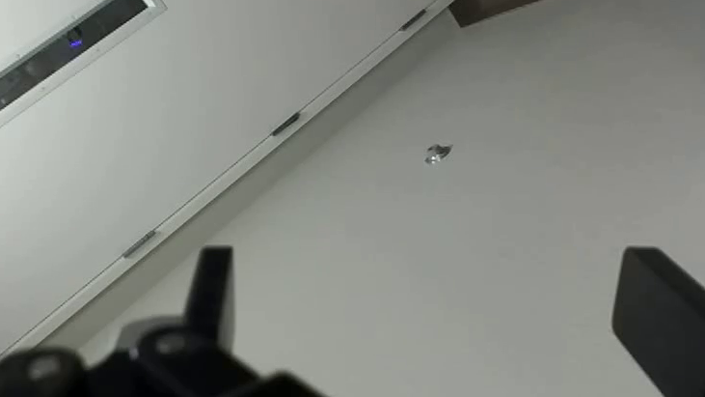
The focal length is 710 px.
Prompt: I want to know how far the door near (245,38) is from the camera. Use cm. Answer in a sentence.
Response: The depth is 245 centimeters.

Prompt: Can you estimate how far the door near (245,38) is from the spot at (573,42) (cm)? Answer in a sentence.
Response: I'd say 111 centimeters.

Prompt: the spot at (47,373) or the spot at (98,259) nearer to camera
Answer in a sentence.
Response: That's the spot at (47,373).

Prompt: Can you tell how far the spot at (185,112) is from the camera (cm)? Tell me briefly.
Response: Roughly 237 centimeters.

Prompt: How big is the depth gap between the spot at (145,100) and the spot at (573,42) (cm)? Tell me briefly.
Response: Close to 42 centimeters.

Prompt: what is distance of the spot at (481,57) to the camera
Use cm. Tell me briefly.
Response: 231 centimeters or so.

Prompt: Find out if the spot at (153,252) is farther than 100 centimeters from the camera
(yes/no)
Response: Yes.

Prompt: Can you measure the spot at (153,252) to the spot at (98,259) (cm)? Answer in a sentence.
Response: I'd say 18 centimeters.

